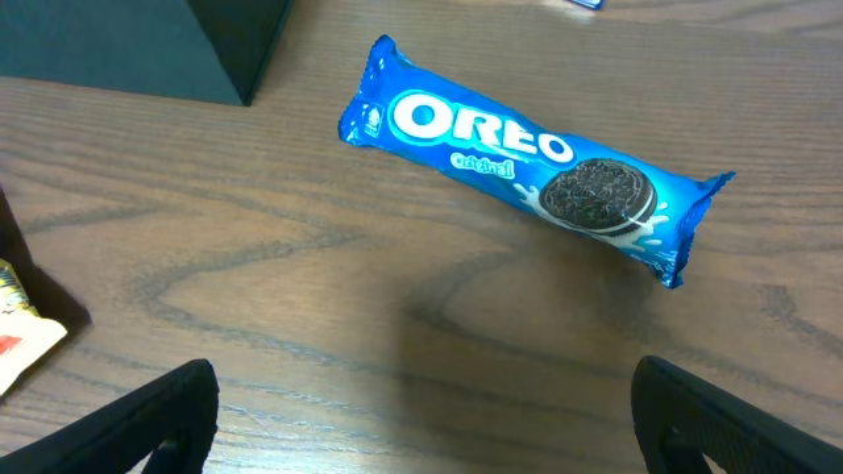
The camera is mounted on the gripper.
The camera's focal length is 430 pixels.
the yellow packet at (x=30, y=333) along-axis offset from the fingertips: 7.8 centimetres
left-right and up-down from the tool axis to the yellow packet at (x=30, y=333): 17.1 centimetres left / 4.6 centimetres down
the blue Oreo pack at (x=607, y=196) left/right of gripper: right
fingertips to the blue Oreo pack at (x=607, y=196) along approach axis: 10.4 centimetres
